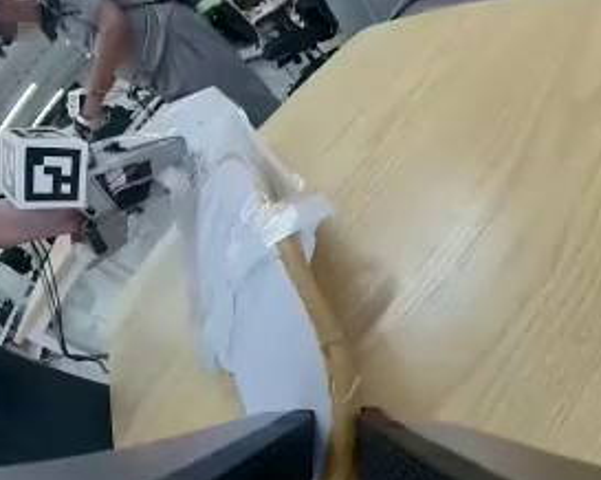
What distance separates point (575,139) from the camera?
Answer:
14.4 centimetres
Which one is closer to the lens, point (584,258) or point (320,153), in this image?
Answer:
point (584,258)
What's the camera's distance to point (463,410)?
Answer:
11.2 centimetres
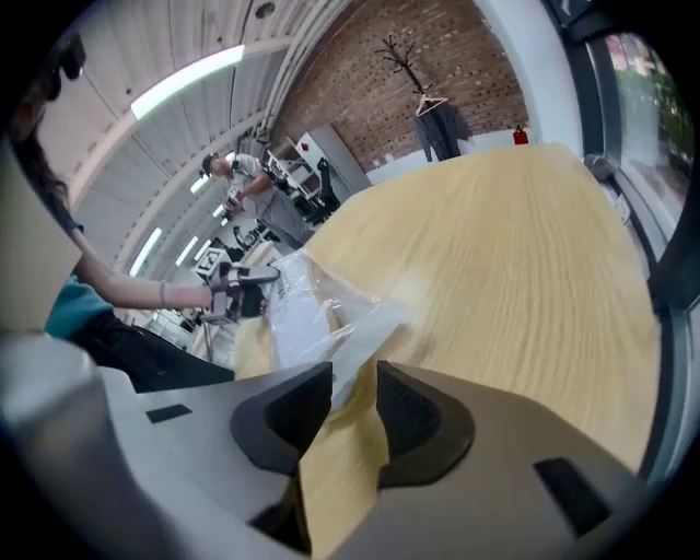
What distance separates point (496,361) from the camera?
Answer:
7.0 centimetres
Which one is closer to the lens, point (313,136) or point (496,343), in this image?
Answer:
point (496,343)
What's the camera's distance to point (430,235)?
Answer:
17.4 centimetres
